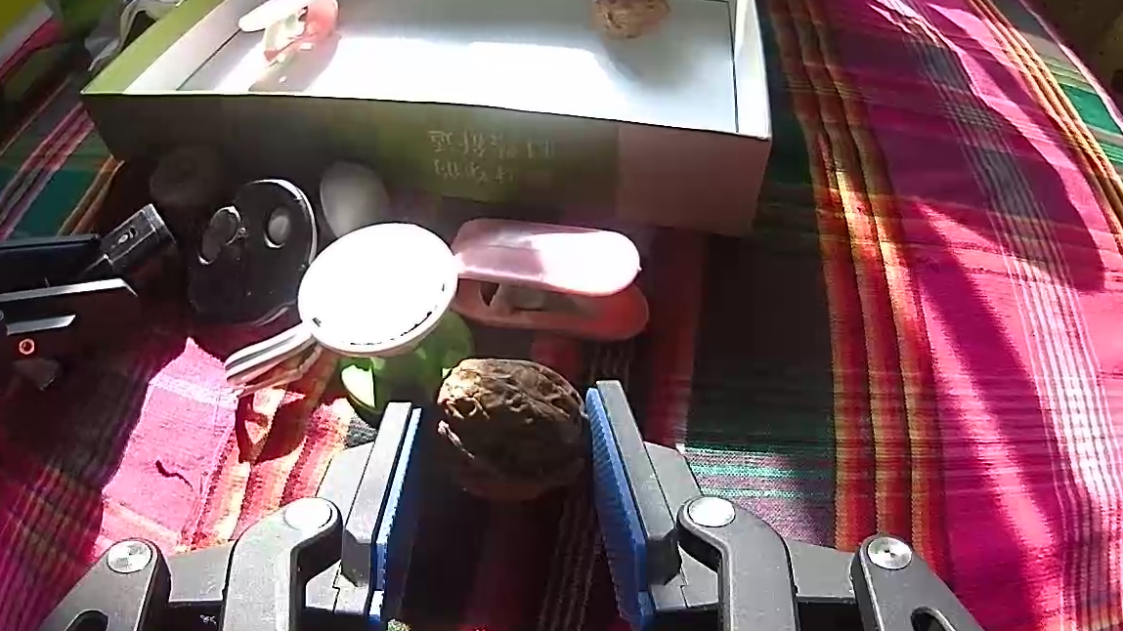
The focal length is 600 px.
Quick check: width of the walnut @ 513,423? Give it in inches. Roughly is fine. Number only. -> 1
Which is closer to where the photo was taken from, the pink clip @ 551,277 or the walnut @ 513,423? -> walnut
